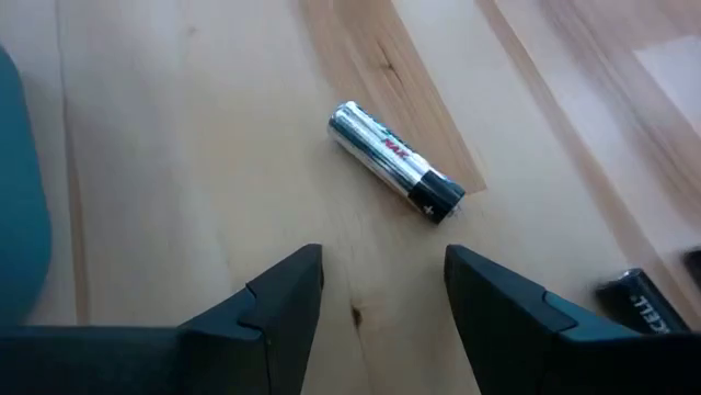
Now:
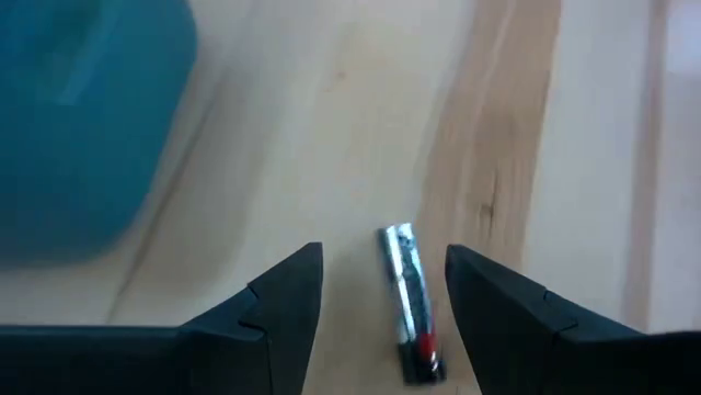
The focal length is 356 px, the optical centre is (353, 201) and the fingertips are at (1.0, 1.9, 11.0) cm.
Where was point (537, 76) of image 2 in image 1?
out of view
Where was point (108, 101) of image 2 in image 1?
out of view
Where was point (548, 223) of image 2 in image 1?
[435, 51]
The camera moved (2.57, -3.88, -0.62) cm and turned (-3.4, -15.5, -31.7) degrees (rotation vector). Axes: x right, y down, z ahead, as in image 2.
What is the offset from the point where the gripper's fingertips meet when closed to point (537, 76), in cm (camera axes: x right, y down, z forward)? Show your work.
Same point in image 1: out of view, so can't triangulate
Estimated depth ≈ 14.4 cm
Right of the camera = (x - centre x) × depth / focal length = (537 - 353) × 14.4 / 356 = 7.4 cm
Down from the camera = (y - centre y) × depth / focal length = (76 - 201) × 14.4 / 356 = -5.1 cm
Offset = (right, down, depth) - fingertips = (7.4, -5.1, 14.4) - (1.0, 1.9, 11.0) = (6.4, -7.0, 3.4) cm
If I closed now, would that point be between the fingertips? no
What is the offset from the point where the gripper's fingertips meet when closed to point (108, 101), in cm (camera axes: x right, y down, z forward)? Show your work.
Same point in image 1: out of view, so can't triangulate
Estimated depth ≈ 10.0 cm
Right of the camera = (x - centre x) × depth / focal length = (108 - 353) × 10.0 / 356 = -6.9 cm
Down from the camera = (y - centre y) × depth / focal length = (101 - 201) × 10.0 / 356 = -2.8 cm
Offset = (right, down, depth) - fingertips = (-6.9, -2.8, 10.0) - (1.0, 1.9, 11.0) = (-7.9, -4.7, -1.0) cm
If I closed now, would that point be between the fingertips? no
